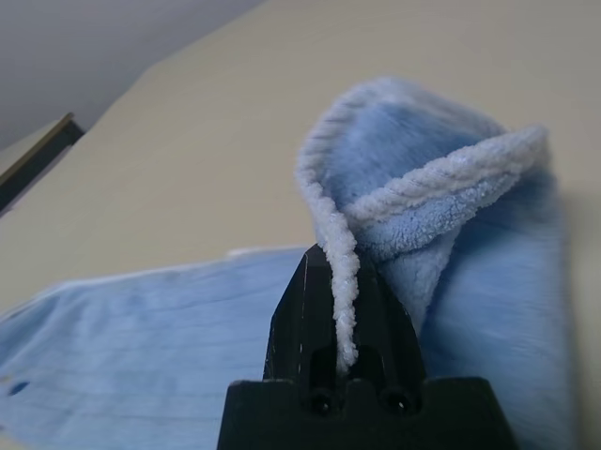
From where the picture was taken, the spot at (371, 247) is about 12.6 centimeters away.
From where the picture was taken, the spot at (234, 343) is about 17.8 centimeters away.
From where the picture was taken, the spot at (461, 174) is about 11.7 centimeters away.
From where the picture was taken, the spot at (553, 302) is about 11.7 centimeters away.
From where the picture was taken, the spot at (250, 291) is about 20.0 centimeters away.
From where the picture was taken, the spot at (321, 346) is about 8.3 centimeters away.
